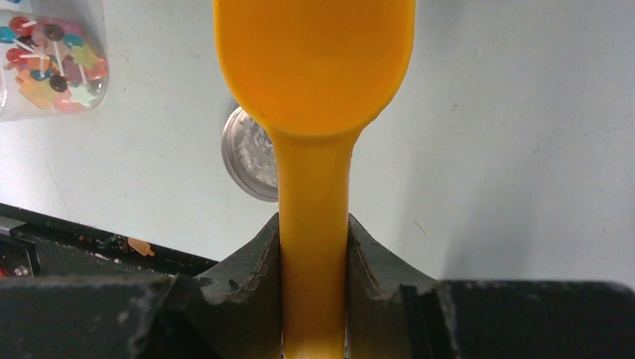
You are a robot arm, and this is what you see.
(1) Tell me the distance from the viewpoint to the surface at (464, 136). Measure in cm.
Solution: ~23.4cm
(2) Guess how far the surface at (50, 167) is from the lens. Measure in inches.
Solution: ~14.6in
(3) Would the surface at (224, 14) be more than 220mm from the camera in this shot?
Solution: No
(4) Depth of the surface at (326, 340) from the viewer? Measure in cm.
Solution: ~11.2cm
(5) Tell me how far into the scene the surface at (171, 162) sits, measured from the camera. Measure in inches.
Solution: ~12.5in
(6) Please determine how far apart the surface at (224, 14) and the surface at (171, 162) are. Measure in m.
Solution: ~0.252m
